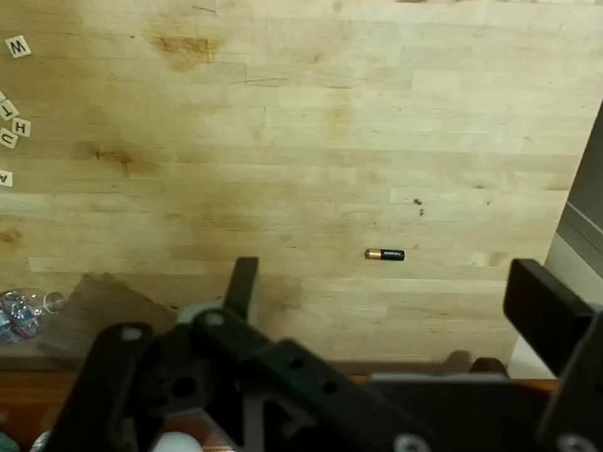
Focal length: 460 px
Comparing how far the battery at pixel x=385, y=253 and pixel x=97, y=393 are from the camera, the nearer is pixel x=97, y=393.
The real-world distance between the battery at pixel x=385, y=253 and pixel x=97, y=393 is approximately fifty-six centimetres.
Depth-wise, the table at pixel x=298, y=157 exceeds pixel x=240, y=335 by forty-four centimetres.
